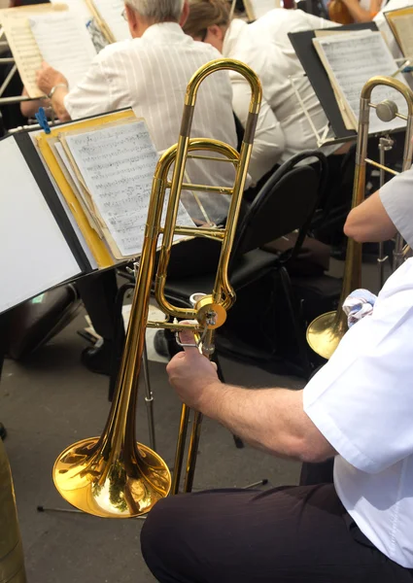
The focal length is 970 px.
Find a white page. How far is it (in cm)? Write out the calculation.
Position in the image: (120, 179)
Edge pixels: (104, 127), (140, 252)
Apparent size = sqrt((140 - 104)**2 + (252 - 127)**2) = 130 px
Physical size ~ 26.8 cm
Depth = focal length * physical size / apparent size = 970 * 26.8 / 130 = 200.0 cm
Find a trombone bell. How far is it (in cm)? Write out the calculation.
Position in the image: (111, 478)
Edge pixels: (53, 472), (170, 484)
Apparent size = sqrt((170 - 53)**2 + (484 - 472)**2) = 118 px
Physical size ~ 22.0 cm
Depth = focal length * physical size / apparent size = 970 * 22.0 / 118 = 180.8 cm
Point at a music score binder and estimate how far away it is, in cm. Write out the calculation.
Position in the image: (323, 76)
Edge pixels: (313, 30), (337, 138)
Apparent size = sqrt((337 - 313)**2 + (138 - 30)**2) = 111 px
Physical size ~ 29.5 cm
Depth = focal length * physical size / apparent size = 970 * 29.5 / 111 = 257.8 cm
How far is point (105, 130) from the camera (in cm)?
201.3
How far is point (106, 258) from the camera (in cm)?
200.1
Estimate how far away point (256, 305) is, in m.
2.677
